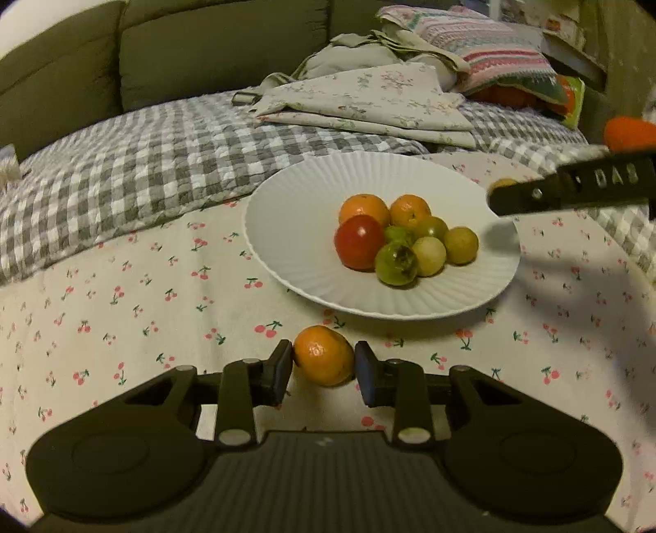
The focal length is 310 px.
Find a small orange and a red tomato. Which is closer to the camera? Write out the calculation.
Small orange: pixel (324, 355), depth ≈ 14.9 cm
Red tomato: pixel (359, 242), depth ≈ 20.4 cm
Depths: 14.9 < 20.4
Closer to the camera: small orange
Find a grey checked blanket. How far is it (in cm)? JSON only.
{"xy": [123, 164], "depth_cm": 28.2}
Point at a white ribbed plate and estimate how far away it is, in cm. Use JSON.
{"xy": [287, 230], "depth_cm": 23.4}
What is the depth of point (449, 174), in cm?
27.3
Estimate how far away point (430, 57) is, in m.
0.44
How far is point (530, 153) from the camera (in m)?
0.33
